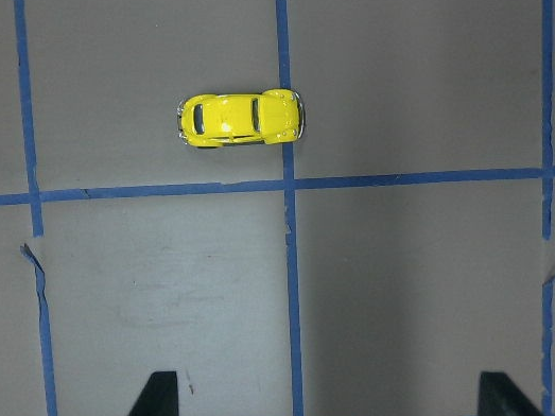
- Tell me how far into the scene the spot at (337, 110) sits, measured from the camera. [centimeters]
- I'd say 45.2 cm.
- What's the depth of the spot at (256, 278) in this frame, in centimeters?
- I'd estimate 46.7 cm.
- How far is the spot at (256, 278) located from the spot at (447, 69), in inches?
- Around 10.3 in.
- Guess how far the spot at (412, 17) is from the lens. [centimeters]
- Roughly 44.3 cm from the viewpoint.
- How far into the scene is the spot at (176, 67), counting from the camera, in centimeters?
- Its depth is about 45.2 cm.
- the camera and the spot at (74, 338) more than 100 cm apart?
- nope
